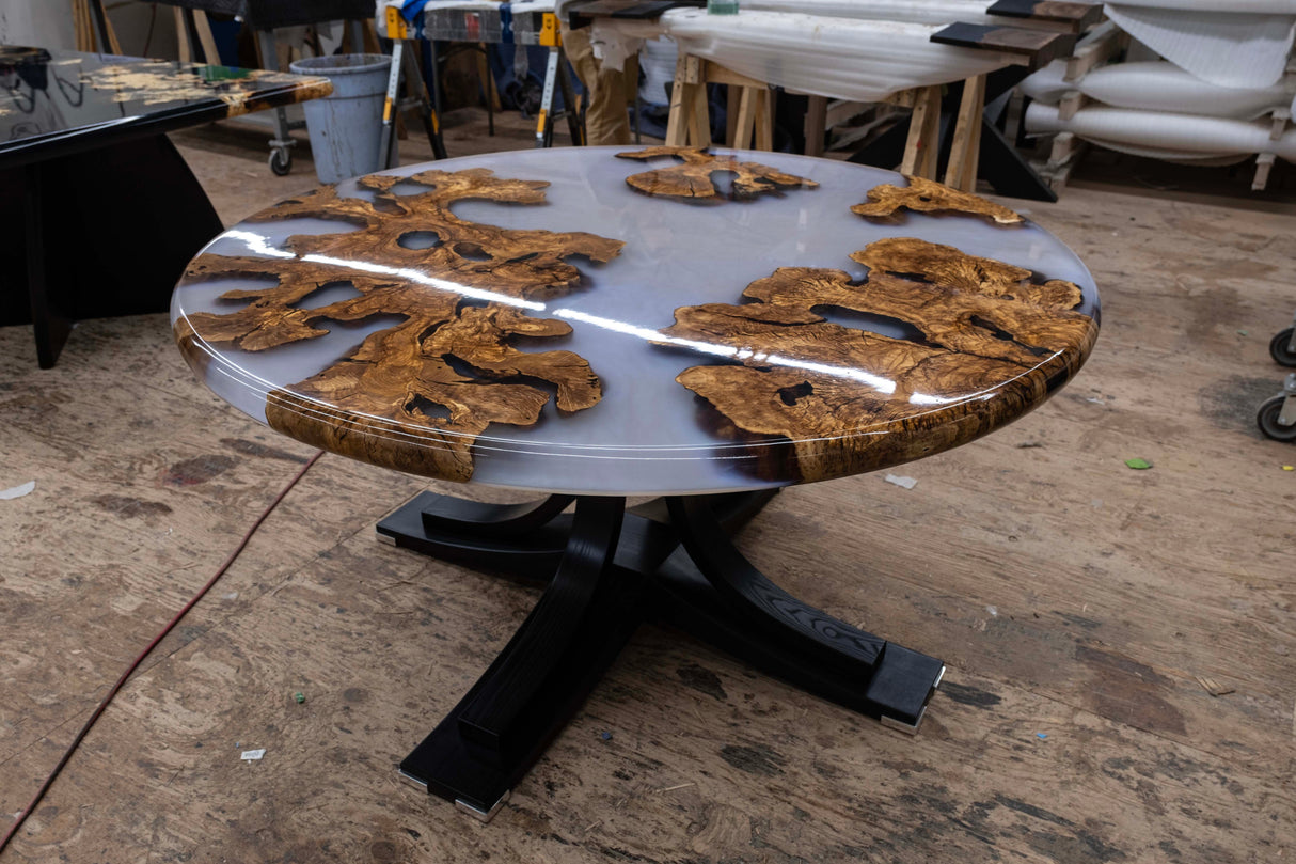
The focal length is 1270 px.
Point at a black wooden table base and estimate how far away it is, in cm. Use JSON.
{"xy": [611, 608], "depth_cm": 232.6}
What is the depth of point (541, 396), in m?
1.664
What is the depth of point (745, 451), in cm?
157.7
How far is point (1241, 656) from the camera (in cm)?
234.4
